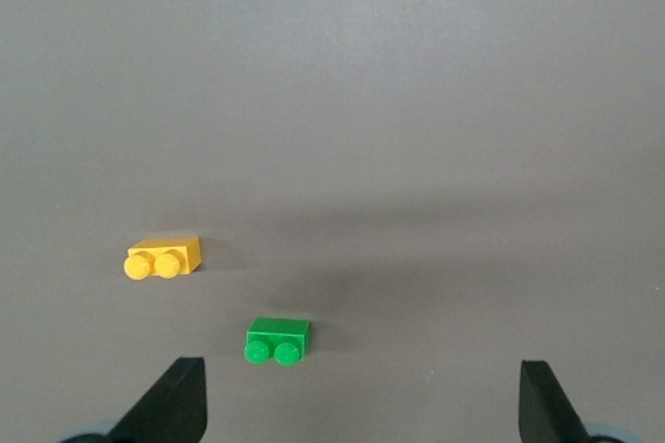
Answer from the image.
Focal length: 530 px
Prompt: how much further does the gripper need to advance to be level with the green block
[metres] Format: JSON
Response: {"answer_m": 0.396}

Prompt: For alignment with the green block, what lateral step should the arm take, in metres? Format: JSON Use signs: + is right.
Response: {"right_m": -0.119}

